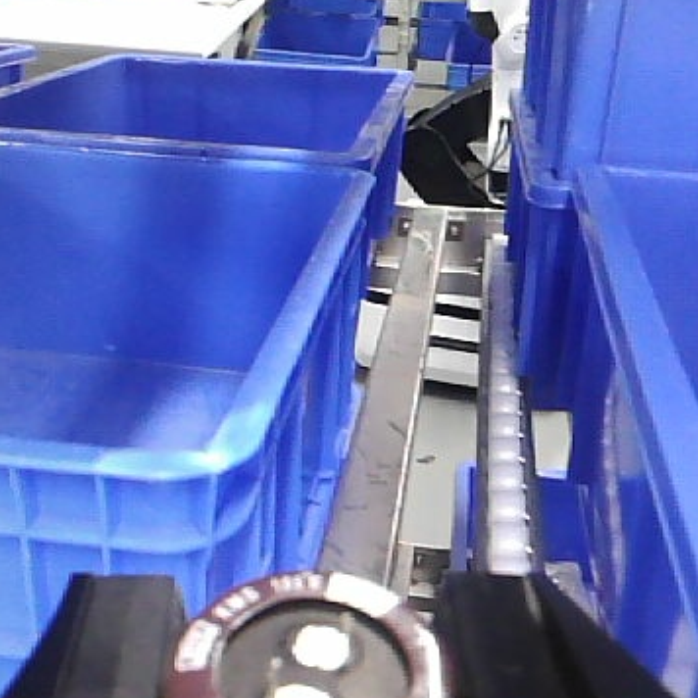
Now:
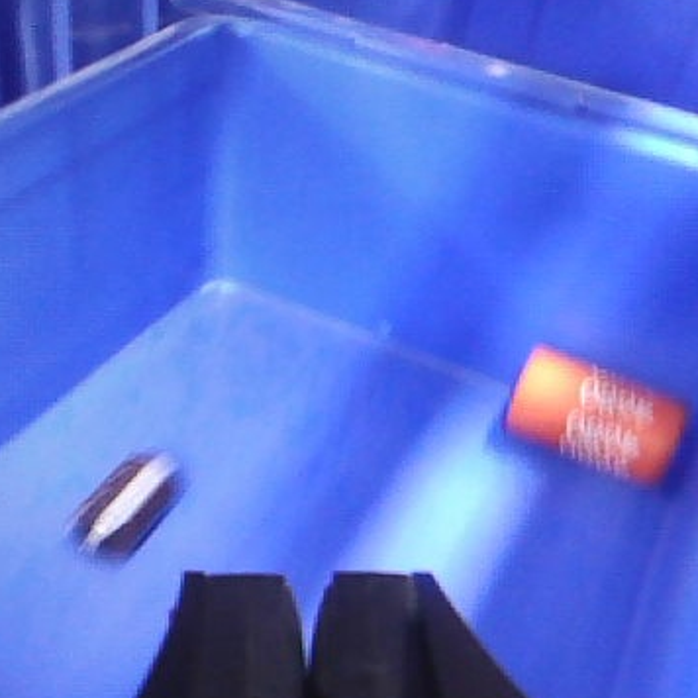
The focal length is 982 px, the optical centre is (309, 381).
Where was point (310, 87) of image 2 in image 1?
[14, 175]
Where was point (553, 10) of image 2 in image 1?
[209, 142]
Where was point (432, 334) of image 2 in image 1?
[147, 342]
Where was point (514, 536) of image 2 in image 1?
hidden
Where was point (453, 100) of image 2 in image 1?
[117, 163]
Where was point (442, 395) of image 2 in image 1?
[163, 382]
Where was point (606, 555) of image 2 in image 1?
hidden
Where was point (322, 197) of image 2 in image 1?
[41, 255]
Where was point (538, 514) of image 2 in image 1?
hidden
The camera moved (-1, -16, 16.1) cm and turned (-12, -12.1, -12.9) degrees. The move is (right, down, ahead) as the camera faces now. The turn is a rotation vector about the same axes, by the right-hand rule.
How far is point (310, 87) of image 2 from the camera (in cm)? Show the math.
Same point in image 1: (14, 175)
Lens distortion: small
Corrected for the turn = (14, 175) rotated by (12, 12.1, 12.9) degrees = (294, -81)
Parallax in y = -81 - 87 = -168 px
Pixels from centre = -81 - 381 = -462 px
Depth = (focal length * move down - pixels from centre * move ahead) / parallax = (982 * (-16) - (-462) * 16.1) / (-168) = (-15712 - (-7438.2)) / (-168) = -8273.8 / (-168) = 49.2 cm
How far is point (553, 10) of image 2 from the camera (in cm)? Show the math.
Same point in image 1: (209, 142)
Lens distortion: small
Corrected for the turn = (209, 142) rotated by (12, 12.1, 12.9) degrees = (502, -87)
Parallax in y = -87 - 10 = -97 px
Pixels from centre = -87 - 381 = -468 px
Depth = (focal length * move down - pixels from centre * move ahead) / parallax = (982 * (-16) - (-468) * 16.1) / (-97) = (-15712 - (-7534.8)) / (-97) = -8177.2 / (-97) = 84.3 cm
